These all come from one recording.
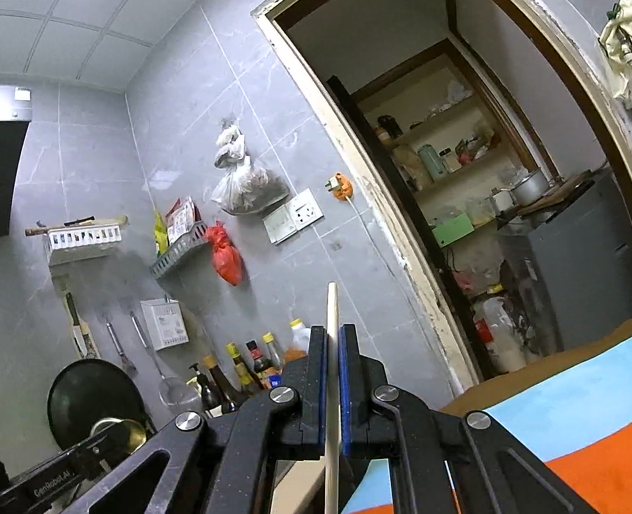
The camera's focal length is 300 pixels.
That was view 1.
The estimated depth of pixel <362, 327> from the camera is 781 millimeters.
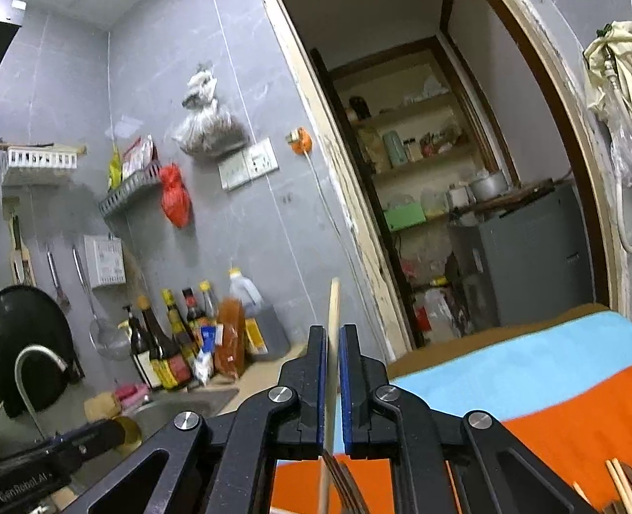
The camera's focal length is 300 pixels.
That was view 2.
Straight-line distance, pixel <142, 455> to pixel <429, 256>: 2038 millimeters.
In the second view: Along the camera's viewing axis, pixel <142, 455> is 51 millimeters out.
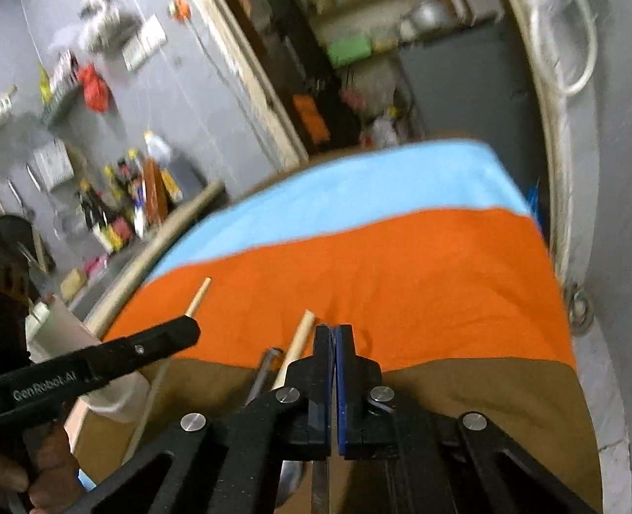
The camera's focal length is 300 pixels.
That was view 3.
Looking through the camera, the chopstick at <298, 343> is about 200 millimeters away.
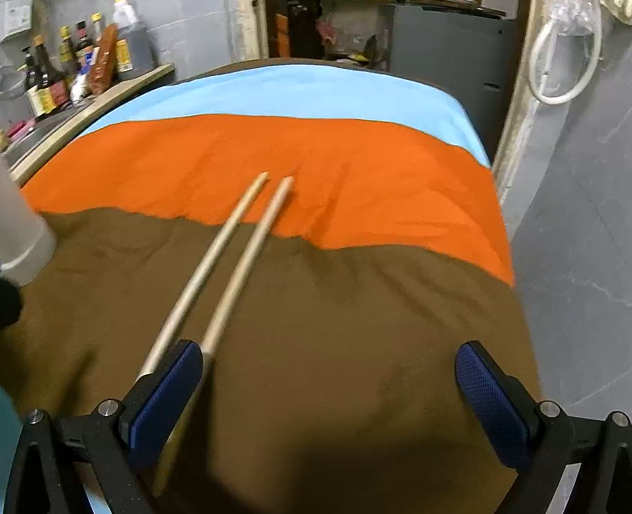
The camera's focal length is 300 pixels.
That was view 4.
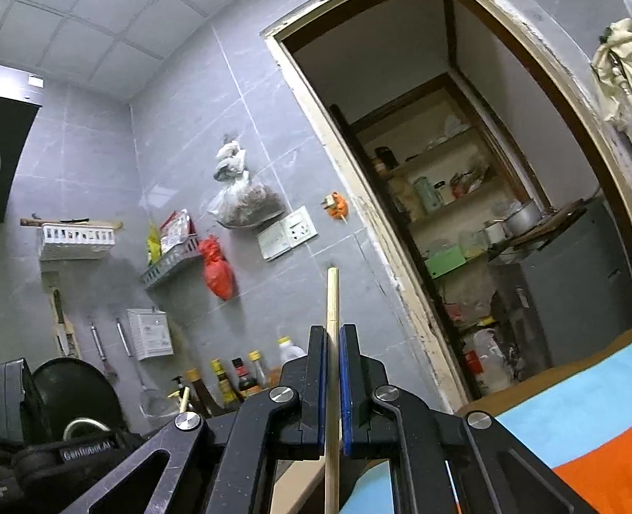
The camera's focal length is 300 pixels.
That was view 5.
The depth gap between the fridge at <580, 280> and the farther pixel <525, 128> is 409 millimeters.
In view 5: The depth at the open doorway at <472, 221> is 1835 millimeters.
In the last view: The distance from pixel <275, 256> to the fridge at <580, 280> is 1080 millimeters.
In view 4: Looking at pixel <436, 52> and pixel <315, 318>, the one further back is pixel <436, 52>.
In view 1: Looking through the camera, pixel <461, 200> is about 1824 millimeters away.
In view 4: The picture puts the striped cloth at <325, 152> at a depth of 227 millimeters.
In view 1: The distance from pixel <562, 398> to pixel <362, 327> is 551 millimeters.
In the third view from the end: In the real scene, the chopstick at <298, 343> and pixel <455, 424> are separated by 143 millimeters, point to point.
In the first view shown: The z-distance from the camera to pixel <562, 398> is 273 millimeters.
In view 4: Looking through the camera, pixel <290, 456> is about 91 millimeters away.
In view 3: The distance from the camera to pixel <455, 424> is 66 millimeters.
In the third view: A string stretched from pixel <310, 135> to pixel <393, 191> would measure 631 millimeters.
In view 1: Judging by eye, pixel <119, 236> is 785 millimeters from the camera.
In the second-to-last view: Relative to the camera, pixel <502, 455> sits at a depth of 62 millimeters.
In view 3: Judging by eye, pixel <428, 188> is 292 millimeters from the camera.
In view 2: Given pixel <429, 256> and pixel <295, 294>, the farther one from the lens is pixel <429, 256>.
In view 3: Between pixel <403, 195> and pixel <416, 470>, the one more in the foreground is pixel <416, 470>.
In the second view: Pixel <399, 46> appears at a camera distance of 1670 millimeters.
